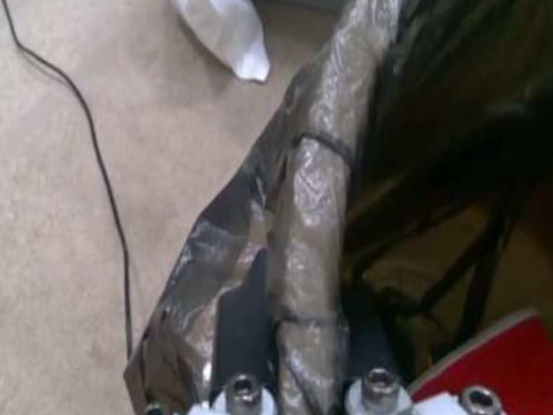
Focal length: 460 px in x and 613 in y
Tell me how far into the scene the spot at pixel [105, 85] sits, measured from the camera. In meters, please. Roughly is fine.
It's roughly 0.83 meters from the lens.
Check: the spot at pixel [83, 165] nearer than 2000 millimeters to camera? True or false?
true
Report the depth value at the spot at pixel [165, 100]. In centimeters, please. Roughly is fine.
Roughly 80 centimeters from the viewpoint.
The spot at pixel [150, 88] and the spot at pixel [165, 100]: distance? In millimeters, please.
It's about 42 millimeters.
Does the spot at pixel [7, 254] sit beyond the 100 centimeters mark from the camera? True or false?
false
